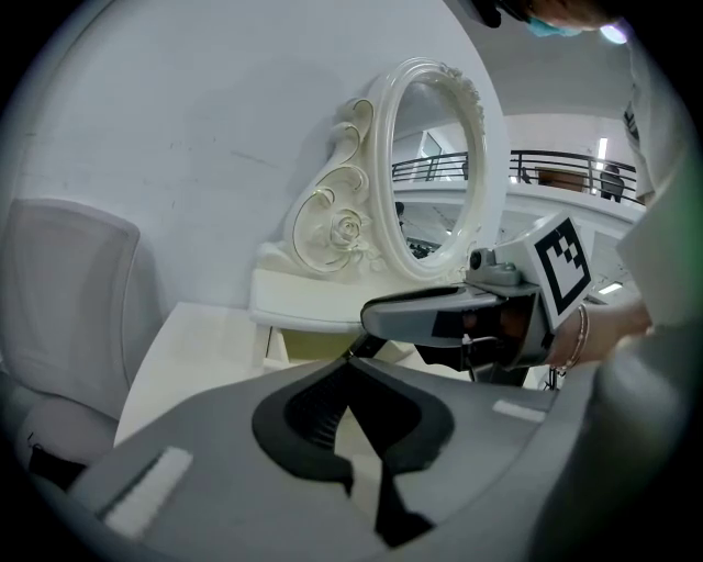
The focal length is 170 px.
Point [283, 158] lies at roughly twenty-two centimetres from the camera.
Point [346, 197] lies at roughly twenty-six centimetres from the camera.
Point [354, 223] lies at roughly twenty-six centimetres from the camera.
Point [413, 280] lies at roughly forty-one centimetres from the camera.
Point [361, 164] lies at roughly twenty-four centimetres from the camera.
